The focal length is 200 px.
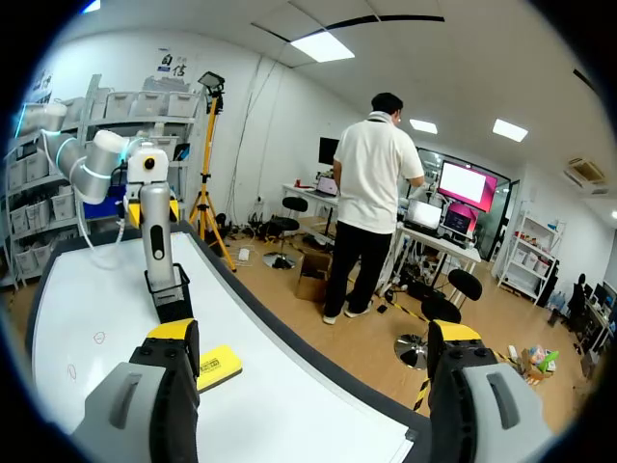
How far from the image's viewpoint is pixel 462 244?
1.453 metres

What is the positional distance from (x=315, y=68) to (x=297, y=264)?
3.059m

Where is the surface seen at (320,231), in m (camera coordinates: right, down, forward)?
(0.118, -0.084, 3.437)

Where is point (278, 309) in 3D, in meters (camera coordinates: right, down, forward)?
(-0.282, 0.581, 1.530)

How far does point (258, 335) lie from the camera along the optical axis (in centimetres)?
34.1

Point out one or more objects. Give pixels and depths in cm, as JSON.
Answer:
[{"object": "eraser", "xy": [219, 366], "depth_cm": 23.2}, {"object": "probe", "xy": [153, 227], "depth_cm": 22.8}]

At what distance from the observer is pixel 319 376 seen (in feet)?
0.914

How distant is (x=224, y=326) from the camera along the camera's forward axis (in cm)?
33.7

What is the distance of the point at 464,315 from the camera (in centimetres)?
175.8

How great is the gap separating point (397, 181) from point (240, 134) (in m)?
2.274

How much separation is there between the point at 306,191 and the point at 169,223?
2211 mm

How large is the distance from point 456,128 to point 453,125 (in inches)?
5.11

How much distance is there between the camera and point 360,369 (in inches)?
42.34

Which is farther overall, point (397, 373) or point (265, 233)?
point (265, 233)

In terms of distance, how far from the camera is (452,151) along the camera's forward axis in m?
4.314

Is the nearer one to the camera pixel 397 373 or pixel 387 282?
pixel 397 373

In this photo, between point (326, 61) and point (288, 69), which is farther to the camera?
point (288, 69)

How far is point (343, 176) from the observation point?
3.899ft
